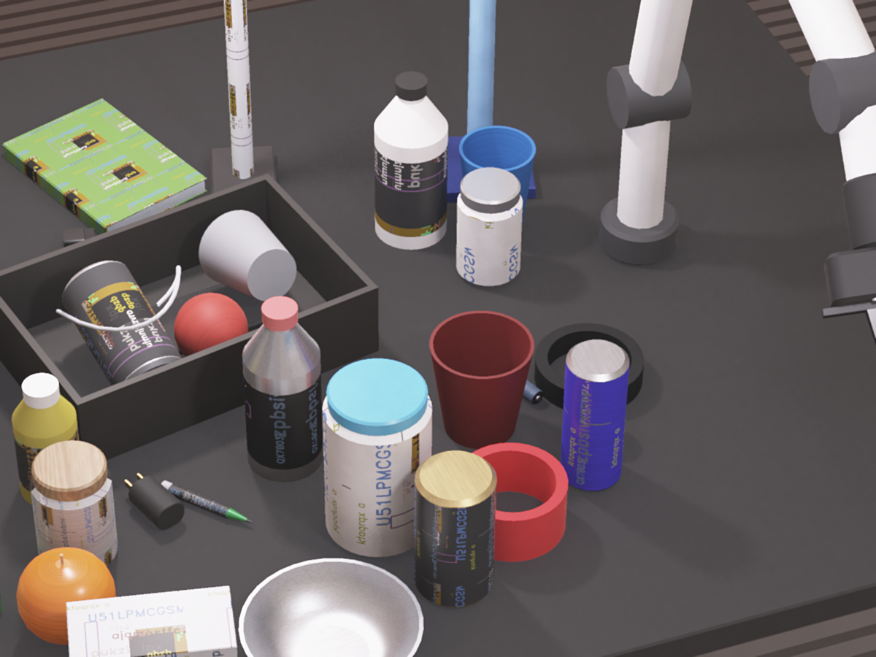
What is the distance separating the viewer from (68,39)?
4399 mm

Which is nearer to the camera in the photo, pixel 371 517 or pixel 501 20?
pixel 371 517

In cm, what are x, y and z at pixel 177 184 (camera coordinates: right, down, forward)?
(-25.4, -14.1, 259.8)

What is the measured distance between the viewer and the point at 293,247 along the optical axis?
2.507 meters

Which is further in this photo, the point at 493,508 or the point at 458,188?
the point at 458,188

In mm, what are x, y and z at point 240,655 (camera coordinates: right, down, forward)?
(-159, 264, 2145)

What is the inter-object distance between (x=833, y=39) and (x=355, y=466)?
51.3 cm

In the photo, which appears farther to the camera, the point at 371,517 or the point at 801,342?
the point at 801,342

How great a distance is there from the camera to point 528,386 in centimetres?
237.8

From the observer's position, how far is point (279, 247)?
241.4cm

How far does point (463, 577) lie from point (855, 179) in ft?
1.499

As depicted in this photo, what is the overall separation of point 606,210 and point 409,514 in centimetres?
46.8

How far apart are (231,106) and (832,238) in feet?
1.946

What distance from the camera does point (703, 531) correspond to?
225.9 cm

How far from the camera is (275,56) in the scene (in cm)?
279.6

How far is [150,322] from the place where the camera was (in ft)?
7.546

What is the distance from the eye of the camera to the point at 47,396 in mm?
2209
